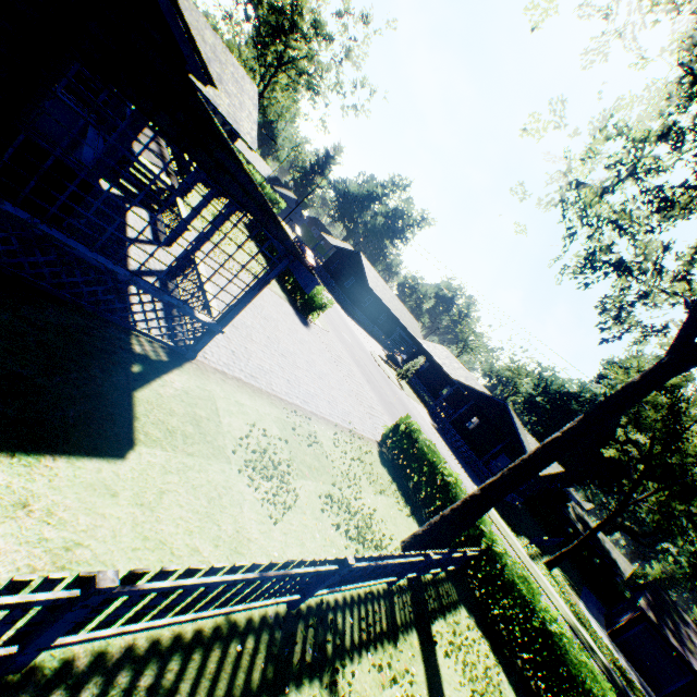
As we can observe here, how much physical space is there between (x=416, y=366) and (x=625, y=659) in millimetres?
27621

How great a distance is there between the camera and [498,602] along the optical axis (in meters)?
11.1

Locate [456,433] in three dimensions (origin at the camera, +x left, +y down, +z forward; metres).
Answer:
(-10.81, 8.53, 34.78)

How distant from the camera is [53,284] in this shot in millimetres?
6156

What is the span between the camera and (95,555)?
3.89 metres

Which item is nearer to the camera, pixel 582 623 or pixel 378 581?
pixel 378 581

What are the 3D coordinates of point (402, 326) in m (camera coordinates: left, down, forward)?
(-8.82, -3.65, 57.00)

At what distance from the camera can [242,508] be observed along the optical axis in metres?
6.17

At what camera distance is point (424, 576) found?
976cm

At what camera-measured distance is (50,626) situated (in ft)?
8.68

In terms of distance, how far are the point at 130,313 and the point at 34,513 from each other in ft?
14.0

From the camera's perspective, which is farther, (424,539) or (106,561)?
(424,539)

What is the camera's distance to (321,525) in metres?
7.69

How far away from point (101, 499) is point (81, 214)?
8071 millimetres

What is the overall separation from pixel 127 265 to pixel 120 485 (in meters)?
6.49

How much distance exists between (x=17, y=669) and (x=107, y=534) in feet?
4.54

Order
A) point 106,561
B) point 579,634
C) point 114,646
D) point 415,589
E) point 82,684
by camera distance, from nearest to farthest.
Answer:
point 82,684 < point 114,646 < point 106,561 < point 415,589 < point 579,634

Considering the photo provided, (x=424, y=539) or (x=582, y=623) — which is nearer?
(x=424, y=539)

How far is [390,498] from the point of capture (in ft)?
39.3

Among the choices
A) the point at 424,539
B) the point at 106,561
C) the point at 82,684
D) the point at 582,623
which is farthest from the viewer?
the point at 582,623

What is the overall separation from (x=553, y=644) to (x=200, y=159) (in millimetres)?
14750

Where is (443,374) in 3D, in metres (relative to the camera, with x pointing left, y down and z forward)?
(-12.10, 3.25, 44.25)

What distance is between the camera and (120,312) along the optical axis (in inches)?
274
